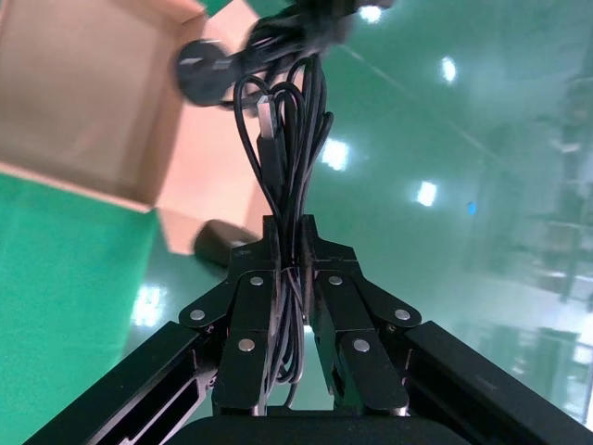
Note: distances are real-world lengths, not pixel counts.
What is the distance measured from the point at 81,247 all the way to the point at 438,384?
1.421ft

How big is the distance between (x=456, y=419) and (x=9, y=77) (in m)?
0.458

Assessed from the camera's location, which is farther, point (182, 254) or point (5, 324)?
point (182, 254)

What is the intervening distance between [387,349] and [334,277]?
24 mm

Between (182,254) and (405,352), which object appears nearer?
(405,352)

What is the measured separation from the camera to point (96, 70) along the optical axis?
42.3cm

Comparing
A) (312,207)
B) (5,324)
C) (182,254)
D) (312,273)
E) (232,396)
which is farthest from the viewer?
(312,207)

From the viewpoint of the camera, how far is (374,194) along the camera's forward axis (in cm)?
79.2

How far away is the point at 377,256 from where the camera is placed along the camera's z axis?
819mm

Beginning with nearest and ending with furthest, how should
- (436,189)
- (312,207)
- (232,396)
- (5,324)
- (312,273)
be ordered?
(232,396), (312,273), (5,324), (312,207), (436,189)

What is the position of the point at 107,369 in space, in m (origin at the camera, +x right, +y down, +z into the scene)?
(-0.225, 0.175, 0.460)

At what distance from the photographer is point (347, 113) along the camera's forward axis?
715 millimetres

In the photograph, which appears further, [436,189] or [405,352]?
[436,189]

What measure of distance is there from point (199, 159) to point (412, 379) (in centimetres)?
45.6

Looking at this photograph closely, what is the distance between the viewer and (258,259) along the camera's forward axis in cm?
12.7

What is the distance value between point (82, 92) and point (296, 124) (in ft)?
1.224

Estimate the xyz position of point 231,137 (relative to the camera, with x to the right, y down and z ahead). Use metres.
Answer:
(-0.089, -0.114, 0.542)

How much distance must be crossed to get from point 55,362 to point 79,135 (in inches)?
9.85

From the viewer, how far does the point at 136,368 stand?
3.23 inches

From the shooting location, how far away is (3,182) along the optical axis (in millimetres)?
374

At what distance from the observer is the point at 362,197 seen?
2.523ft

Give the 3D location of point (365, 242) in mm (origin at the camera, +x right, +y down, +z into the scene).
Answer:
(131, 38, 789)

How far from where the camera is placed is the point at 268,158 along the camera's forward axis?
0.464ft
